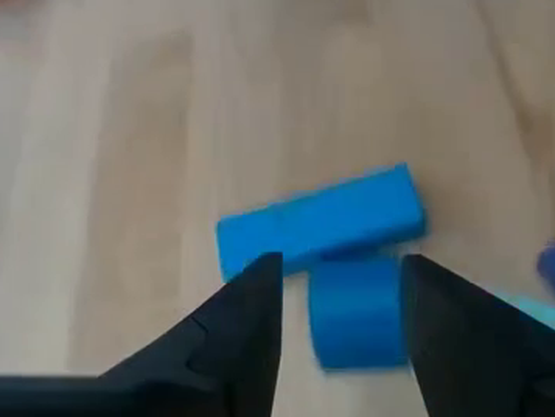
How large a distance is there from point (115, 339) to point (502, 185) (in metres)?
0.157

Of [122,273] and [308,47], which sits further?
[308,47]

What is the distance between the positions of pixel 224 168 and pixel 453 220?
0.321 ft

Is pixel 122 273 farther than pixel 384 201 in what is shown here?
Yes

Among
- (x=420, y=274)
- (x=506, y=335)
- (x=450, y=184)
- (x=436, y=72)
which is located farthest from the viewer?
(x=436, y=72)

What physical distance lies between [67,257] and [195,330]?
0.172 metres

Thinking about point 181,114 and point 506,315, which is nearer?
point 506,315

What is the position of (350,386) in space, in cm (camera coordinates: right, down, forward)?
(2.4, 5.8, 16.6)

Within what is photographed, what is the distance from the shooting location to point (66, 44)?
11.57 inches

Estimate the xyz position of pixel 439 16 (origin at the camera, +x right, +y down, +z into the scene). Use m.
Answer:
(0.073, -0.087, 0.221)

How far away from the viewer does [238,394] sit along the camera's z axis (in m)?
0.068

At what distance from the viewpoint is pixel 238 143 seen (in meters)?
0.224

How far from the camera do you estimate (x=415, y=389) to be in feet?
0.522

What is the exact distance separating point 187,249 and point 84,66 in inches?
5.43

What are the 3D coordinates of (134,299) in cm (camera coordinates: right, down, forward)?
(-5.7, 3.6, 20.5)

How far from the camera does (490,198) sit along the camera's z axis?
0.178 metres

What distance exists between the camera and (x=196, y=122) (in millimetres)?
237

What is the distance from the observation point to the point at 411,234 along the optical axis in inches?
6.71

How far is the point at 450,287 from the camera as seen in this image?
8.6 cm

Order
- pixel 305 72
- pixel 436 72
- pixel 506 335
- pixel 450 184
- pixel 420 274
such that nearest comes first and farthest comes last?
1. pixel 506 335
2. pixel 420 274
3. pixel 450 184
4. pixel 436 72
5. pixel 305 72

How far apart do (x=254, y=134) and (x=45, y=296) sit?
11.3 centimetres

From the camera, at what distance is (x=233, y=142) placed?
8.86 inches

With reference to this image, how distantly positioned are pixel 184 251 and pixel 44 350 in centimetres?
6.9
